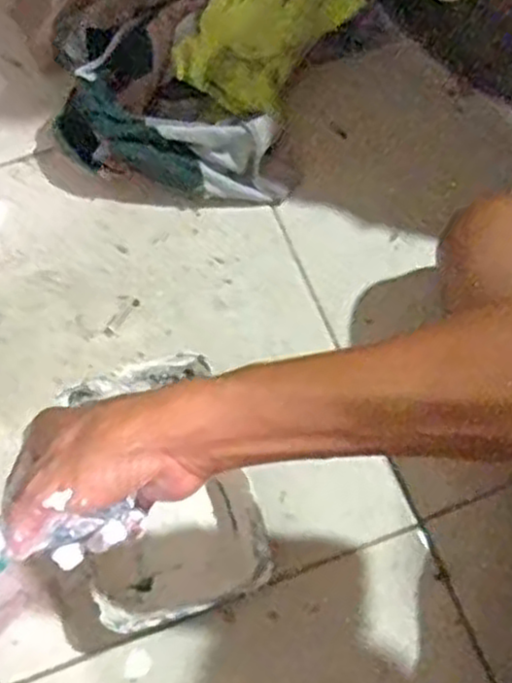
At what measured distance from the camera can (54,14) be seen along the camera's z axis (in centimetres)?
65.3

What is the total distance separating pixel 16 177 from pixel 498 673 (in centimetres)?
53.2

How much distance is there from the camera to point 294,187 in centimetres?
65.0

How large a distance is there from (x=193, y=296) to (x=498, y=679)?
1.141 feet

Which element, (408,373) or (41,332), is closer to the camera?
(408,373)

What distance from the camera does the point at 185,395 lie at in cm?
33.2

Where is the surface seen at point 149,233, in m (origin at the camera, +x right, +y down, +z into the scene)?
(-0.088, -0.088, 0.623)

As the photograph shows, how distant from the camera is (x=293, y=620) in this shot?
51.6cm

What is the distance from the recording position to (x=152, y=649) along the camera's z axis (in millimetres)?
506

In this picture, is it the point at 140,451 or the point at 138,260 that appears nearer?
the point at 140,451

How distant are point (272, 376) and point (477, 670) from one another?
0.994 feet

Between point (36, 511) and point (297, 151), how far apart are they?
40.8 cm

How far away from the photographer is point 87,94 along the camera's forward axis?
2.000ft

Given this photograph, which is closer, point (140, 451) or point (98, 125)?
point (140, 451)

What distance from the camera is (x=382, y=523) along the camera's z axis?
541 mm

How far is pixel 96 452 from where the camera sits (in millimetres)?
326

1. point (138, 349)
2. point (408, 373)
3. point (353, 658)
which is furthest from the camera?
point (138, 349)

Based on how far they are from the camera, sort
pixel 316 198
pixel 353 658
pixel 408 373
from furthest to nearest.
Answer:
pixel 316 198 > pixel 353 658 > pixel 408 373

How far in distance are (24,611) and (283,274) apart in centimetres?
31.6

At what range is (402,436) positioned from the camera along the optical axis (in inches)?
12.91

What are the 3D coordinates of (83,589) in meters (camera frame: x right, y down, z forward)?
(-0.119, 0.170, 0.515)

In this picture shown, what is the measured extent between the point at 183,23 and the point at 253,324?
251 mm

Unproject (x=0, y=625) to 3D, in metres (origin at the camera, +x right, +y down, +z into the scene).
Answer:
(-0.174, 0.193, 0.509)
